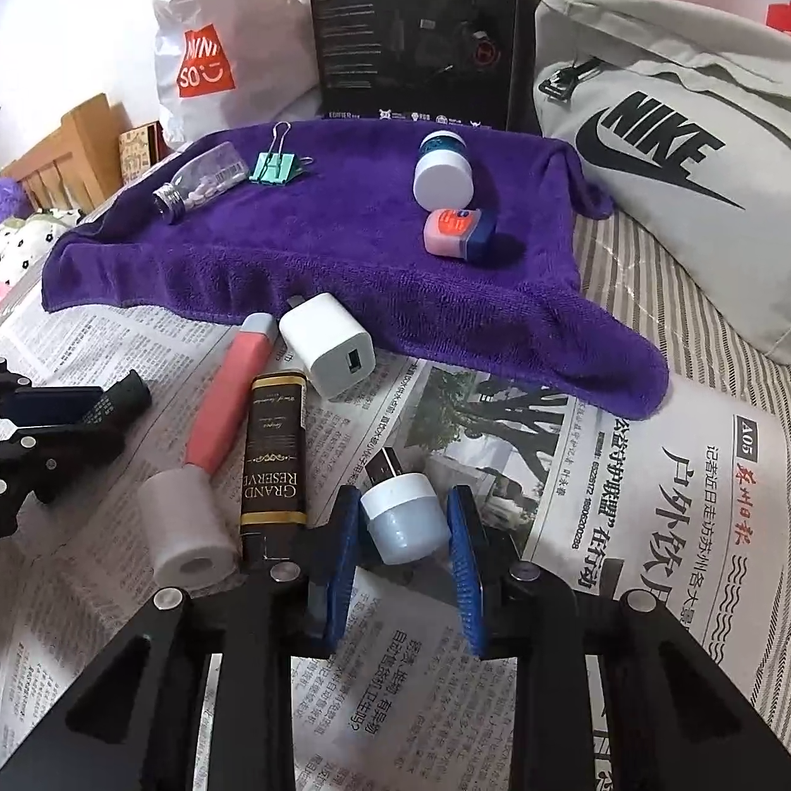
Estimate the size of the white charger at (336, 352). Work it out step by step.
True span ≈ 3.8 cm
Endpoints: (303, 301), (356, 383)
Span in the image = √((356 - 303)² + (383 - 301)²) = 98 px
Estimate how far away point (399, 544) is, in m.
0.104
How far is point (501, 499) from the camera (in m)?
0.126
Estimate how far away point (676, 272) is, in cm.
20.1
